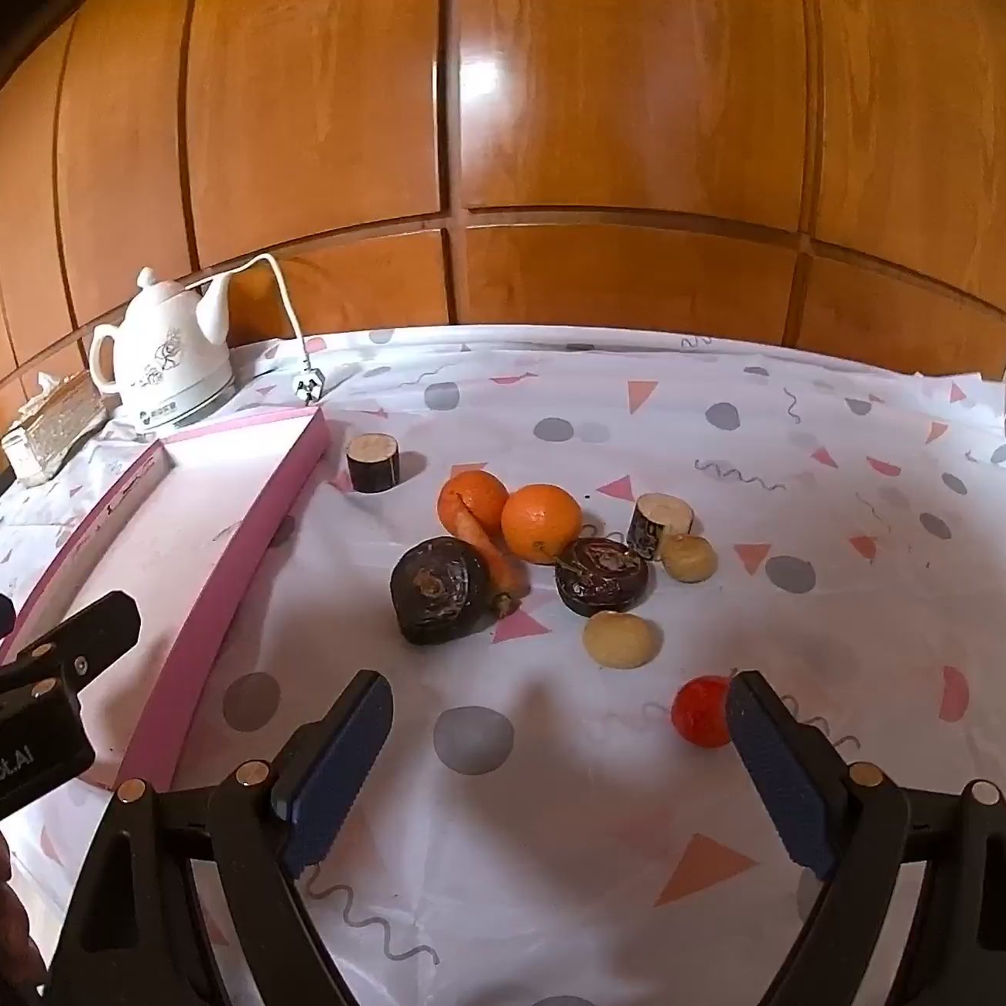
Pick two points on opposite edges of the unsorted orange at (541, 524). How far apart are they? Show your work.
True size ≈ 3.8 cm
Endpoints: (510, 495), (565, 546)
Apparent size = √((565 − 510)² + (546 − 495)²) = 75 px
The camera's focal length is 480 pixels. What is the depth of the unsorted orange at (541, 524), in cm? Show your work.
Depth = focal length × true size / apparent size = 480 × 3.8 / 75 = 24.3 cm
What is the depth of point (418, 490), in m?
0.298
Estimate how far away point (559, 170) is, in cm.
37.9
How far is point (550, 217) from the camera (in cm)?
42.0
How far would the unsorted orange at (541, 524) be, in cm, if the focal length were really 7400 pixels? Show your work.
Depth = focal length × true size / apparent size = 7400 × 3.8 / 75 = 374.9 cm
